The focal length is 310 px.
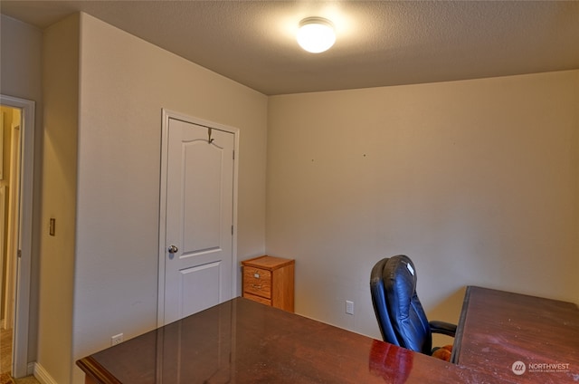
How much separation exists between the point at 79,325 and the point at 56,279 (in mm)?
355

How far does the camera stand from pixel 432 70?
246 centimetres

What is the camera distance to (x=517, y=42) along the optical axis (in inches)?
77.5

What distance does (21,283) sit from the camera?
2148 mm

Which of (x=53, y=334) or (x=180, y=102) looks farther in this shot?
(x=180, y=102)

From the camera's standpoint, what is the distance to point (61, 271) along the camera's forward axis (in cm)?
196

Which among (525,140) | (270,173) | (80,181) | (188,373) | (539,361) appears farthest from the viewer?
(270,173)

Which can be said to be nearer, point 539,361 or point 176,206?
point 539,361

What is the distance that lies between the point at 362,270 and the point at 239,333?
6.18ft

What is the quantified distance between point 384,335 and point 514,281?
1.67 metres

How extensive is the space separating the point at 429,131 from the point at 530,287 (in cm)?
144

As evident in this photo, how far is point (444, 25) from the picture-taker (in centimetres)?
183

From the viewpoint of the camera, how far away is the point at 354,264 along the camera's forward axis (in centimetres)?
302

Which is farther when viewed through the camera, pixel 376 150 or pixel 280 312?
pixel 376 150

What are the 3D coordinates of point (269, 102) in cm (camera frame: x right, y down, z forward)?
(-23, -99, 349)

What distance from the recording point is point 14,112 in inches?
100

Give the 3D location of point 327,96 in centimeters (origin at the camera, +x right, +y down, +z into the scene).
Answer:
(38, -96, 315)

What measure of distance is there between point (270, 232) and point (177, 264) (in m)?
1.20

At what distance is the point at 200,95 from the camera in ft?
8.73

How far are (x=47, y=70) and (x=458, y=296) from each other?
139 inches

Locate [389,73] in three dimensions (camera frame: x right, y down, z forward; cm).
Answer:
(83, -98, 258)

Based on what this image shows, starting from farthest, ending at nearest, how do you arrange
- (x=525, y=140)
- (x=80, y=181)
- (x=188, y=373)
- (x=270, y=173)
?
(x=270, y=173) → (x=525, y=140) → (x=80, y=181) → (x=188, y=373)

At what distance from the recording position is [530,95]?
7.93 ft
